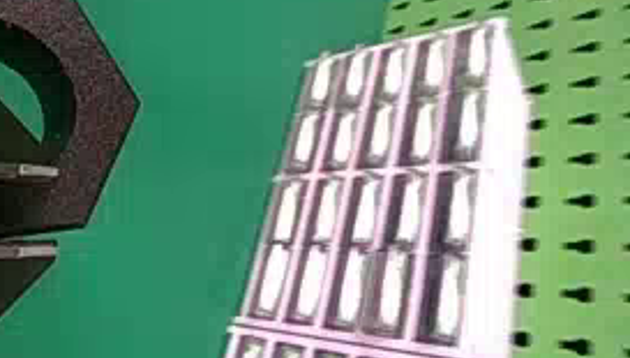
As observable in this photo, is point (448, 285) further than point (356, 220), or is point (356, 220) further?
point (356, 220)

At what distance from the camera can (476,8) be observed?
739 millimetres

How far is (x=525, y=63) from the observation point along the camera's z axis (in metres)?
0.657

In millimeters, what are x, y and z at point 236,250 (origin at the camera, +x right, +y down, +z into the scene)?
(-80, 72, 495)

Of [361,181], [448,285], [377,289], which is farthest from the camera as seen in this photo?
[361,181]

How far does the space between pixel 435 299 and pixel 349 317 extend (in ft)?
0.241

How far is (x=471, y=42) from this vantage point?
0.508 metres

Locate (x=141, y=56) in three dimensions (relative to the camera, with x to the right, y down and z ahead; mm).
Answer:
(-144, -101, 405)

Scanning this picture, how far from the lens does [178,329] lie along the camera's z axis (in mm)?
424

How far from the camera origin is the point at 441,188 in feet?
1.480

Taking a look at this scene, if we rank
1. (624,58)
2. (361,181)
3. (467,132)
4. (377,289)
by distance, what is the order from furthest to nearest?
(624,58), (361,181), (467,132), (377,289)

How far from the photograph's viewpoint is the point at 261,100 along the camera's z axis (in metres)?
0.544

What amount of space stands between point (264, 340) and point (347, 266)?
103mm

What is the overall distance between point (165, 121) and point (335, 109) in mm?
202

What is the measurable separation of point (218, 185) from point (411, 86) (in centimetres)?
21.8

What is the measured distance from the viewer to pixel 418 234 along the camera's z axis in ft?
1.434

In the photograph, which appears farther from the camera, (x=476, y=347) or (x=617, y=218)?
(x=617, y=218)

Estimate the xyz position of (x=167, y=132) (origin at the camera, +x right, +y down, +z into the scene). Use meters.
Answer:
(-0.129, -0.040, 0.425)

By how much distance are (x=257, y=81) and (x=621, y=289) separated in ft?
1.322

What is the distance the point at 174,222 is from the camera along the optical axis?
426mm

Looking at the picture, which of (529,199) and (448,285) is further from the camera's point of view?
(529,199)

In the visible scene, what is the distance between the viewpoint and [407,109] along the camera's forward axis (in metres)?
0.511

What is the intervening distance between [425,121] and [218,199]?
211mm
